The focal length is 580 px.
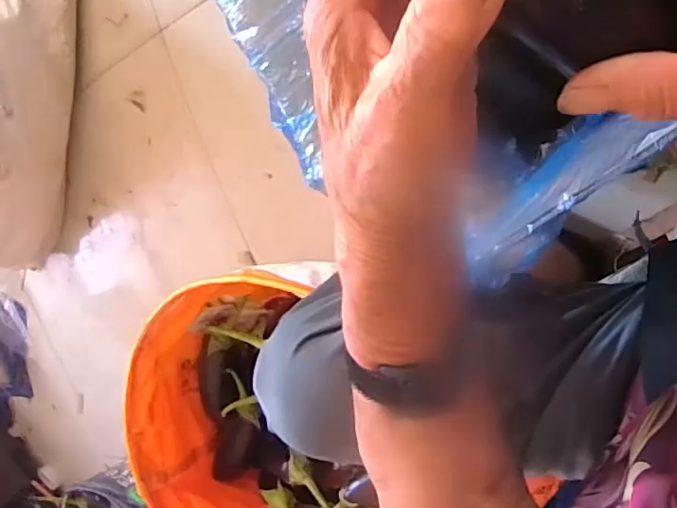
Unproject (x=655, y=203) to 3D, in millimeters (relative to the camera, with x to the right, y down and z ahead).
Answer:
(371, -48, 614)

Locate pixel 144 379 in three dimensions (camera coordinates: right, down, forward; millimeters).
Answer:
(-292, 196, 827)

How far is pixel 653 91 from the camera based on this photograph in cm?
15.8

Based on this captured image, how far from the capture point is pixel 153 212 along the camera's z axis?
102.6cm

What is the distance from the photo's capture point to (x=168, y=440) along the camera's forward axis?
90.4cm

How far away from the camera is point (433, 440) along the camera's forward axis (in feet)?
0.93

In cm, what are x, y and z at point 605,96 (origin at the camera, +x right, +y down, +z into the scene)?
(8.5, -4.9, 16.7)

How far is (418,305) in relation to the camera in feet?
0.79

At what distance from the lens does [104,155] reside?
3.376 ft

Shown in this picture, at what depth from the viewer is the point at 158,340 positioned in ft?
2.61

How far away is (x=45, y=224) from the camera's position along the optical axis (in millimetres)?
1073

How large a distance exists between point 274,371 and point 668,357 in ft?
0.86

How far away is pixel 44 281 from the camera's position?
1318 mm
